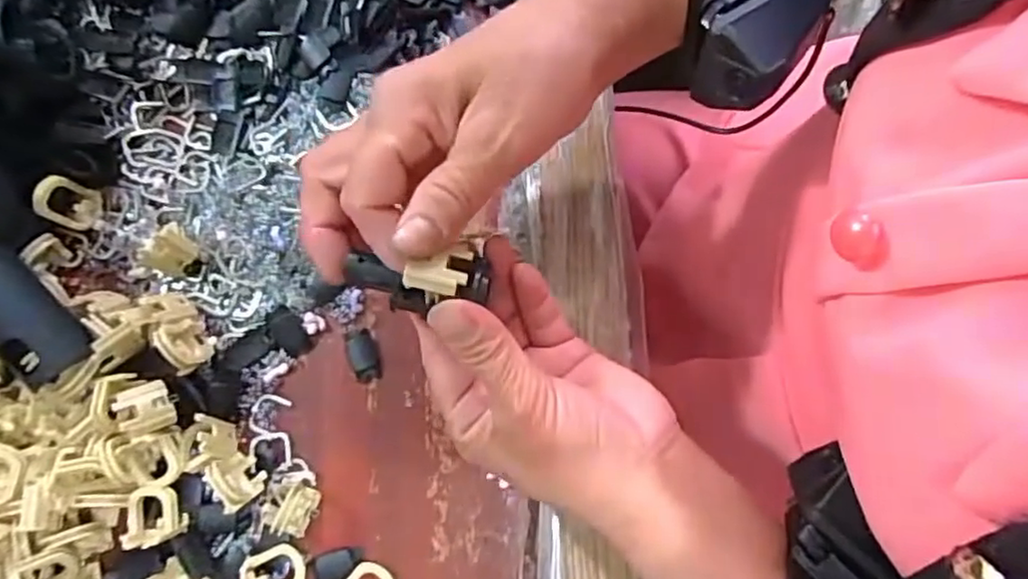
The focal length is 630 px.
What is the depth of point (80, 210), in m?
0.304
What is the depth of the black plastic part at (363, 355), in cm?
30.6
